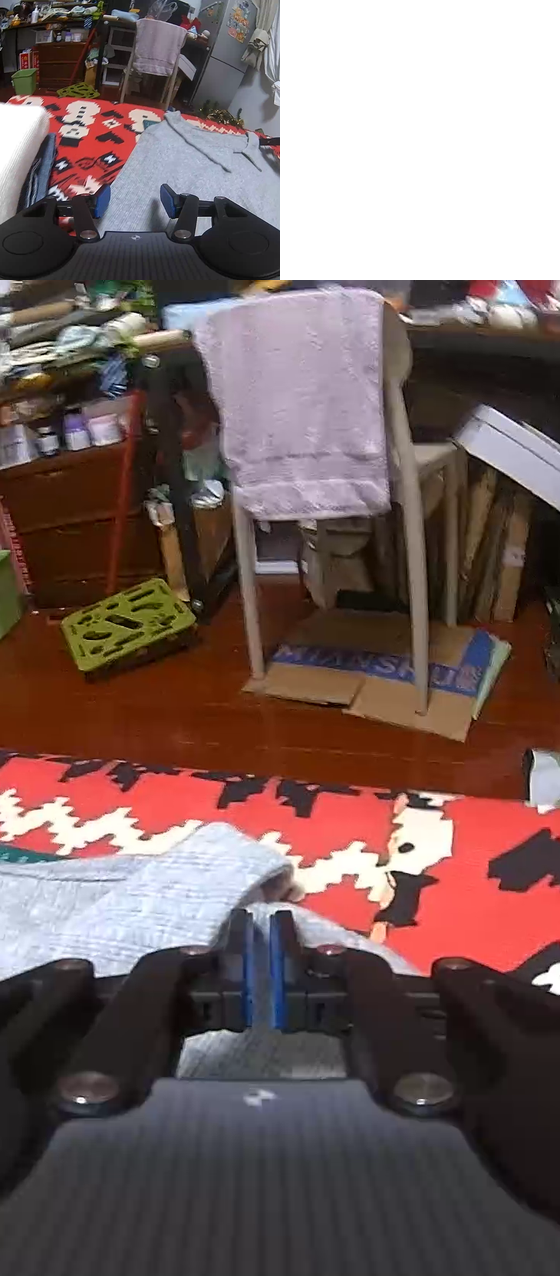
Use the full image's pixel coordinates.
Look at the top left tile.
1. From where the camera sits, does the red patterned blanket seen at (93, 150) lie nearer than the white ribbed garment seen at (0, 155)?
no
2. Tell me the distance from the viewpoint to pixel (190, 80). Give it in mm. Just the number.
1523
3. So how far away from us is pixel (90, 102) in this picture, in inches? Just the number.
13.2
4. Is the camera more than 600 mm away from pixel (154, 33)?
yes
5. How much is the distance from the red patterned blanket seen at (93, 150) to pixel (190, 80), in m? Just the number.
1.556
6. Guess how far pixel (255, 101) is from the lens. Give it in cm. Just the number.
134.5
